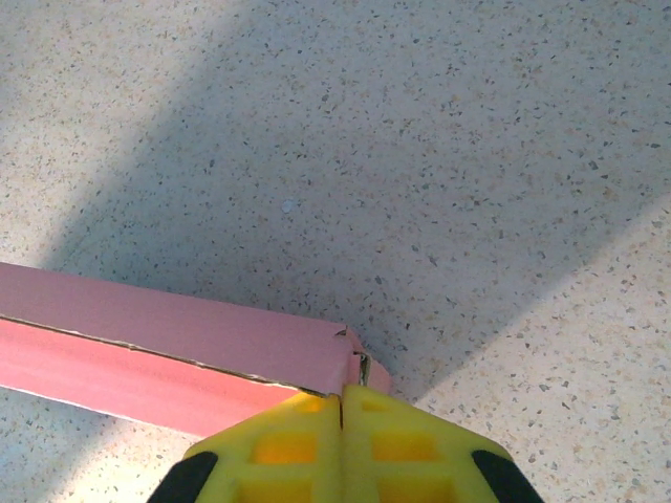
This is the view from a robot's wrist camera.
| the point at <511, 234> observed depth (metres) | 0.21 |
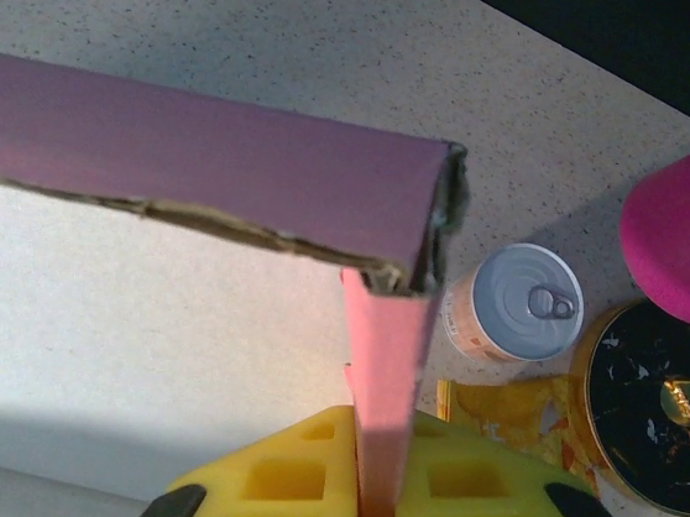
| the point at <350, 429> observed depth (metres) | 0.08 |
